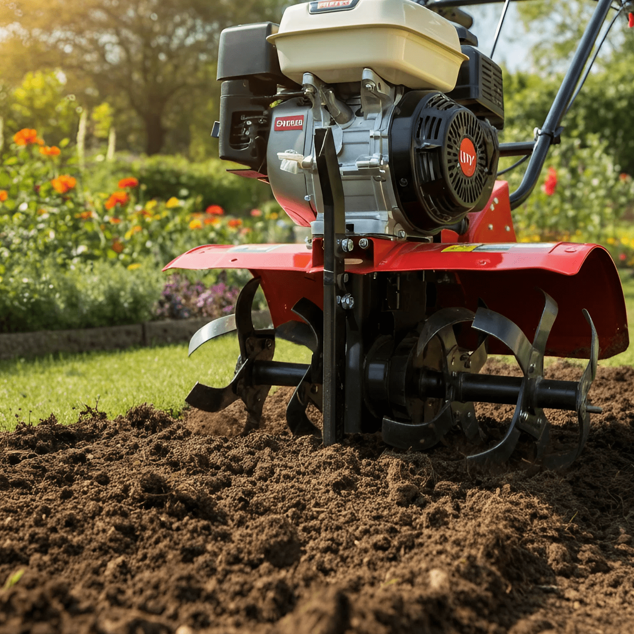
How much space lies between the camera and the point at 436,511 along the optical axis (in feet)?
6.49

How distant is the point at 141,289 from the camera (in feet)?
17.4

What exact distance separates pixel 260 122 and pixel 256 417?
1100 mm

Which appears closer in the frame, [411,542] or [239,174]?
[411,542]

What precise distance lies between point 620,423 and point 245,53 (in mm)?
2016

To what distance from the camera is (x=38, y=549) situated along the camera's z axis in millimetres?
1724

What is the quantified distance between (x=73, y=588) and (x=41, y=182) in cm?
518

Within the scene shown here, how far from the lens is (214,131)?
2.76 metres

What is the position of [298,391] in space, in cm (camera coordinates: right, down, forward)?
(-6, 26, 271)

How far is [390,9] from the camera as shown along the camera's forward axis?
7.12 ft

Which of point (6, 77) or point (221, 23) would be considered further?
point (221, 23)

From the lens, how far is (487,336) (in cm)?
281

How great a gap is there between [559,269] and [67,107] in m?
10.3

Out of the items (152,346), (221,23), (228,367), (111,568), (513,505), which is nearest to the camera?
(111,568)

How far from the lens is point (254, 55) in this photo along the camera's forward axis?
8.10ft

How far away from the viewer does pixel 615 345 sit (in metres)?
2.72

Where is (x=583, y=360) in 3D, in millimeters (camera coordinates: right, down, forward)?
(1634, 263, 4755)

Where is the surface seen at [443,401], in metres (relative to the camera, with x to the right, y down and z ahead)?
(0.44, 0.29, 2.68)

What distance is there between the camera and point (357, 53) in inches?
87.8

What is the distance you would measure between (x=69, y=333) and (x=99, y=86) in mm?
23081

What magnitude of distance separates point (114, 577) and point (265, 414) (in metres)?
1.62

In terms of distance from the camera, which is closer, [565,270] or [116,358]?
[565,270]

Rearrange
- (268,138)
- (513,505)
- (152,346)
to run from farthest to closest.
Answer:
(152,346)
(268,138)
(513,505)
